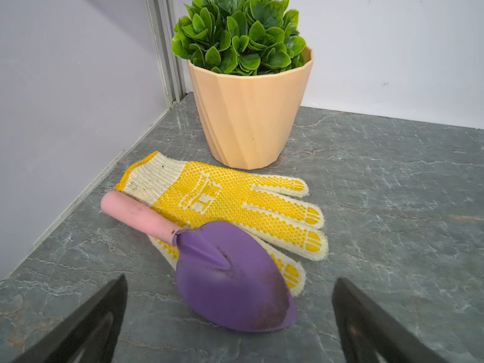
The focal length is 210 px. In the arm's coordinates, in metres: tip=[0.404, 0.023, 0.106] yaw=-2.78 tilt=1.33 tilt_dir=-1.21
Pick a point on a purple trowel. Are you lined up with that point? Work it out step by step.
Purple trowel: pixel (232, 286)
Spot straight below the gripper: (225, 349)
Error right in the image ~ 0.006 m
Error up in the image ~ 0.032 m
Image right, in the arm's axes = (cos(yaw), sin(yaw)) = (cos(-2.78), sin(-2.78)) = (-0.935, -0.354)
Image up, in the arm's axes = (-sin(yaw), cos(yaw)) = (0.354, -0.935)
Move = error right * image right + error up * image up = 0.006 * (-0.935, -0.354) + 0.032 * (0.354, -0.935) = (0.006, -0.032) m
Goal = tip + move = (0.404, 0.023) + (0.006, -0.032) = (0.410, -0.009) m
Distance to move = sqrt(0.006**2 + (-0.032)**2) = 0.033 m
Lined up (within 0.02 m)? 0.033 >= 0.02, so no
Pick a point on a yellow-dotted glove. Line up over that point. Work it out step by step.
Yellow-dotted glove: pixel (192, 192)
Spot straight below the gripper: (225, 349)
Error right in the image ~ -0.036 m
Error up in the image ~ 0.139 m
Image right, in the arm's axes = (cos(yaw), sin(yaw)) = (cos(-2.78), sin(-2.78)) = (-0.935, -0.354)
Image up, in the arm's axes = (-sin(yaw), cos(yaw)) = (0.354, -0.935)
Move = error right * image right + error up * image up = -0.036 * (-0.935, -0.354) + 0.139 * (0.354, -0.935) = (0.083, -0.117) m
Goal = tip + move = (0.404, 0.023) + (0.083, -0.117) = (0.487, -0.094) m
Distance to move = sqrt(0.083**2 + (-0.117)**2) = 0.143 m
Lined up to begin with (within 0.02 m)? 0.143 >= 0.02, so no
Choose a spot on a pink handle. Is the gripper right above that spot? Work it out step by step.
Pink handle: pixel (127, 210)
Spot straight below the gripper: (225, 349)
Error right in the image ~ -0.097 m
Error up in the image ~ 0.103 m
Image right, in the arm's axes = (cos(yaw), sin(yaw)) = (cos(-2.78), sin(-2.78)) = (-0.935, -0.354)
Image up, in the arm's axes = (-sin(yaw), cos(yaw)) = (0.354, -0.935)
Move = error right * image right + error up * image up = -0.097 * (-0.935, -0.354) + 0.103 * (0.354, -0.935) = (0.127, -0.062) m
Goal = tip + move = (0.404, 0.023) + (0.127, -0.062) = (0.531, -0.039) m
Distance to move = sqrt(0.127**2 + (-0.062)**2) = 0.141 m
Lined up (within 0.02 m)? 0.141 >= 0.02, so no
